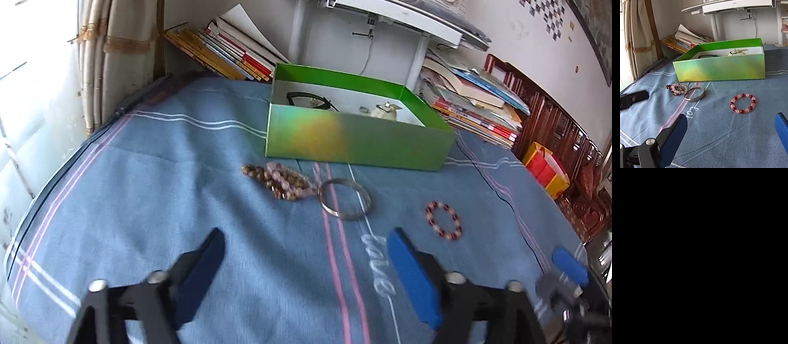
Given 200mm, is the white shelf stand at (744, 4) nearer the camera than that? No.
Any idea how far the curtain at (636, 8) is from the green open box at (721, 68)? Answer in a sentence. I get 511mm.
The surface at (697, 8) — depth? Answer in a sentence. It's roughly 430mm from the lens.
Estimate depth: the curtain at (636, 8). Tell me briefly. Looks like 470mm.
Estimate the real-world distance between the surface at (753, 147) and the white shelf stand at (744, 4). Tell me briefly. Looks like 407mm.
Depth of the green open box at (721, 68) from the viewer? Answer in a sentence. That's 349mm.
